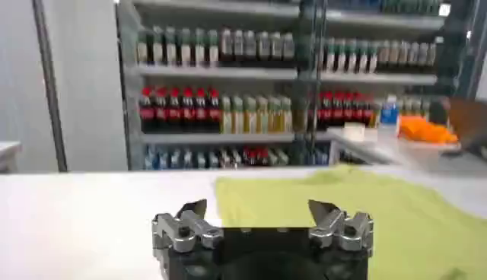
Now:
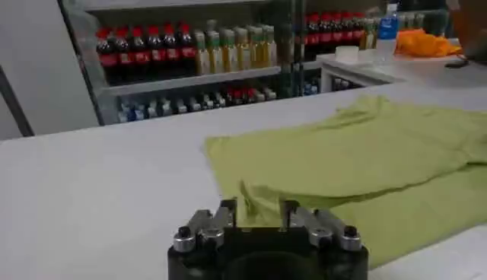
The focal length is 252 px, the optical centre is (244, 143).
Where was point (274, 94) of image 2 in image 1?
[286, 158]
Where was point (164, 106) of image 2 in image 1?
[186, 157]
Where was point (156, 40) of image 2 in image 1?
[189, 101]
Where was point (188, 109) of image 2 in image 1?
[206, 163]
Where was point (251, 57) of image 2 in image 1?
[269, 123]
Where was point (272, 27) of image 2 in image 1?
[289, 100]
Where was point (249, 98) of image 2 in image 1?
[263, 159]
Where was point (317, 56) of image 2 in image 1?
[328, 130]
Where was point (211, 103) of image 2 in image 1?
[227, 160]
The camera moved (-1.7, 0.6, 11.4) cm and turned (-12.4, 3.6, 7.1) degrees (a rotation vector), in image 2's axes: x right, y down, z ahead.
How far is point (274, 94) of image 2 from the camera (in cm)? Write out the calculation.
Same point in image 1: (286, 158)
Lens distortion: small
With the camera's turn undone = (286, 158) rotated by (12.4, -3.6, -7.1) degrees = (268, 99)
Shift in x = 268 - 274 = -6 px, too small to triangulate
Depth ≈ 142.5 cm
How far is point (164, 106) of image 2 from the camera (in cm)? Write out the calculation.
Same point in image 1: (186, 157)
Lens distortion: small
With the camera's turn undone = (186, 157) rotated by (12.4, -3.6, -7.1) degrees = (167, 110)
Shift in y = 110 - 106 = 4 px, too small to triangulate
Depth ≈ 129.6 cm
